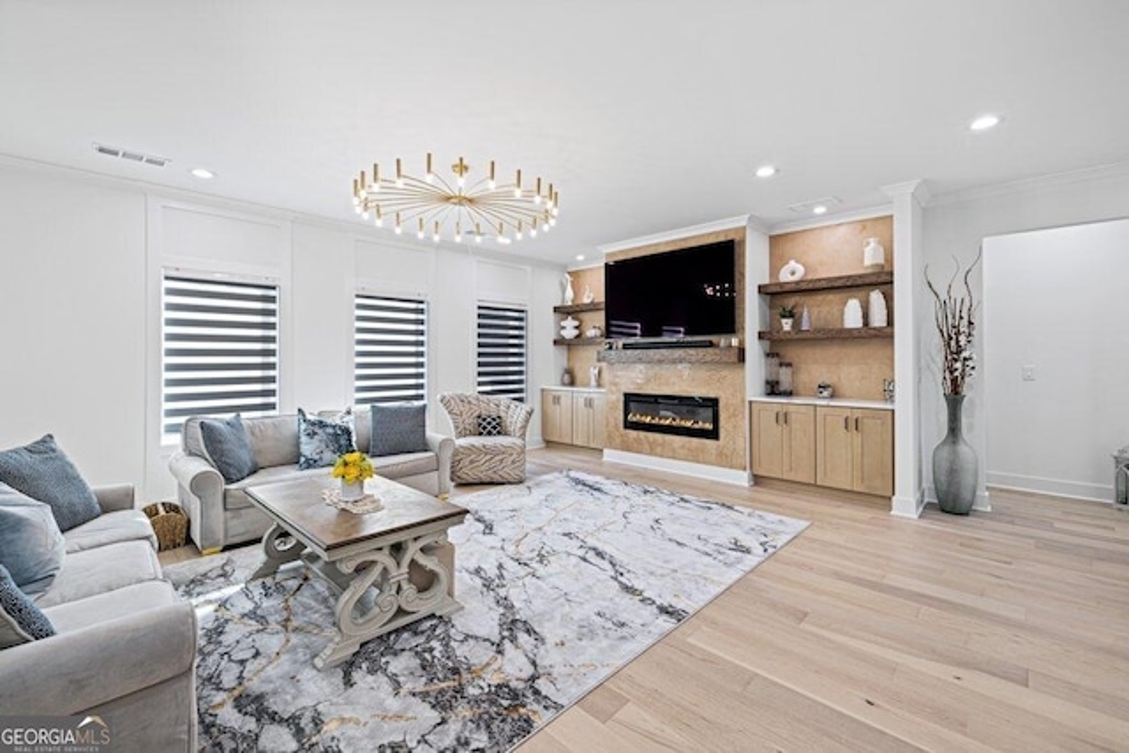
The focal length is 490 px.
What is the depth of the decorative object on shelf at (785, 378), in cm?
541.8
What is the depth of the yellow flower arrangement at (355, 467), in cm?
272.5
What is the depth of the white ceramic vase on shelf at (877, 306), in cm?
469.9
